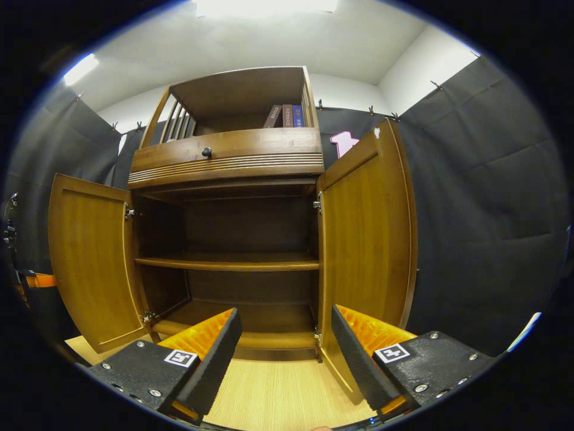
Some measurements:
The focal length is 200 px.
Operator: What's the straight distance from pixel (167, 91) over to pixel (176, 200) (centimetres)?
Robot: About 55.1 centimetres.
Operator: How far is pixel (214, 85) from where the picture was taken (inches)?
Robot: Roughly 24.5 inches.
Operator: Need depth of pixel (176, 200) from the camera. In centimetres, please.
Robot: Around 69.3 centimetres.
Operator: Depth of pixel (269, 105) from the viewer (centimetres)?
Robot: It's about 81.6 centimetres away.
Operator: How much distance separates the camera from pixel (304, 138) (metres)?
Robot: The depth is 0.443 metres.
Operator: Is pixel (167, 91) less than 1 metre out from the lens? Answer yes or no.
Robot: yes
